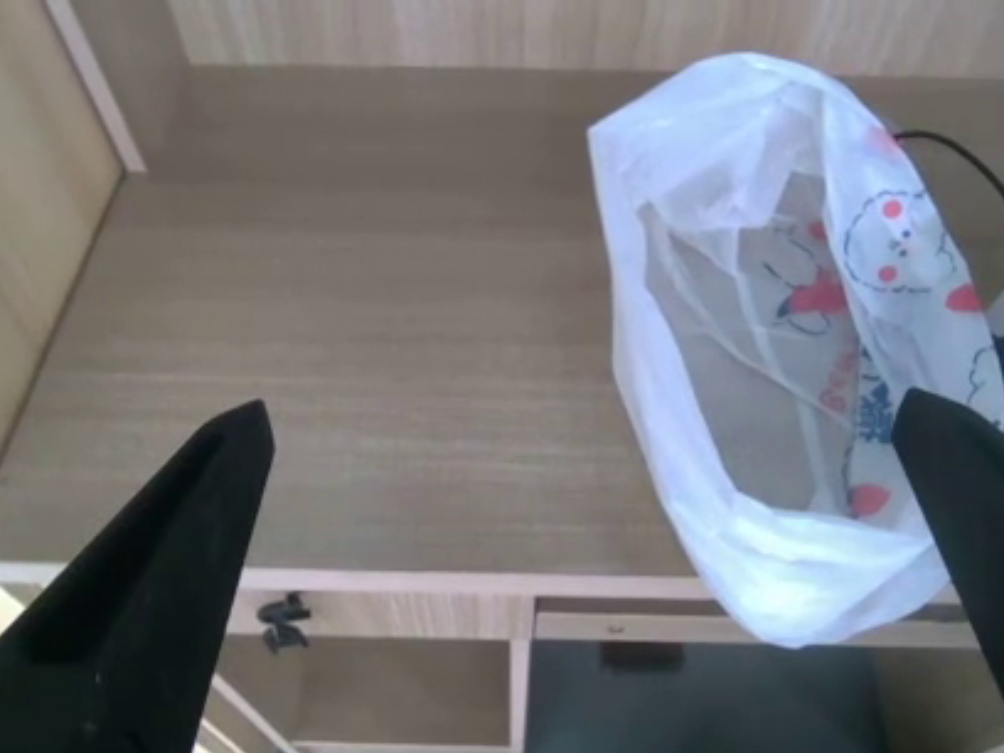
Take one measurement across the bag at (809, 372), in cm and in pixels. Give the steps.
Real size ~ 34.1 cm
Edges: (694, 65), (902, 618)
Size in pixels = sqrt((902 - 694)**2 + (618 - 65)**2) = 591 px
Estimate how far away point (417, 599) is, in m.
0.53
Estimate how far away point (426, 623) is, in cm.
56.2
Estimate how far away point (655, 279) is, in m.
0.56
